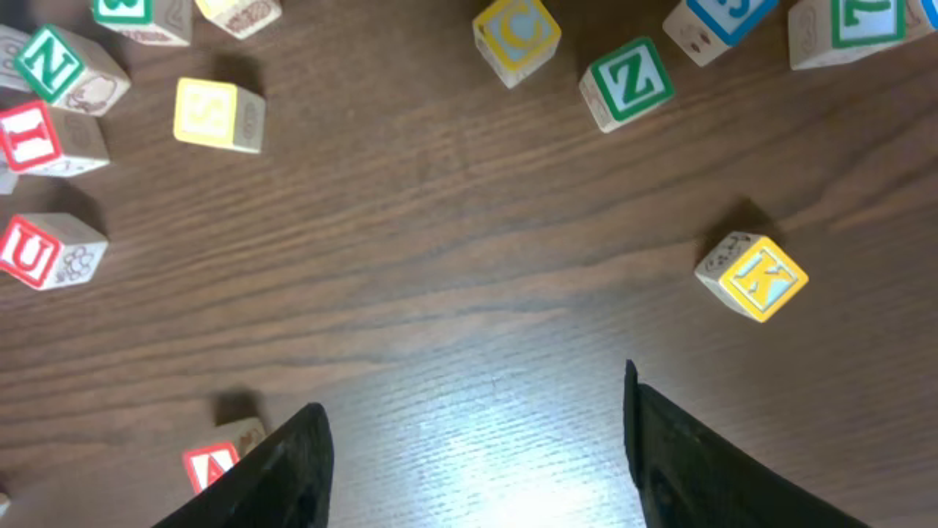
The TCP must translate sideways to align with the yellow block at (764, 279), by 14 centimetres right.
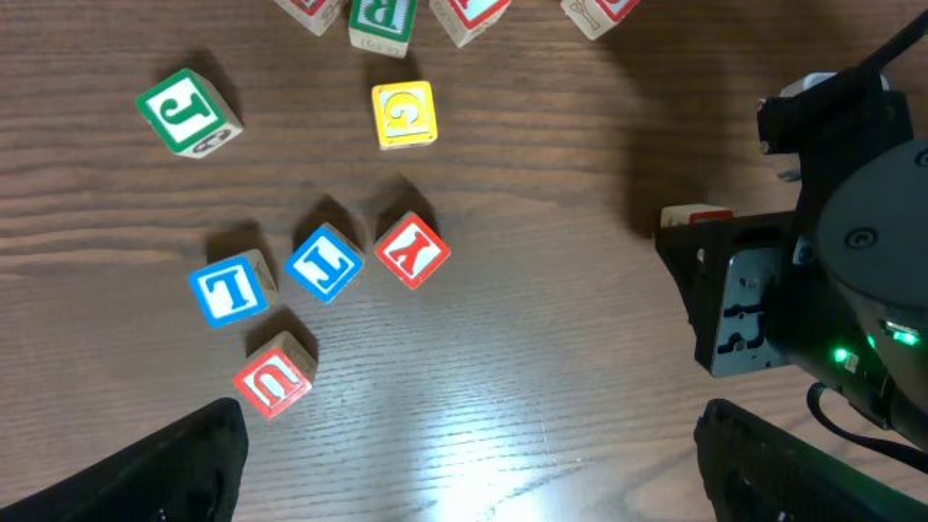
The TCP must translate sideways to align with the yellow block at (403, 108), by 3 centimetres left.
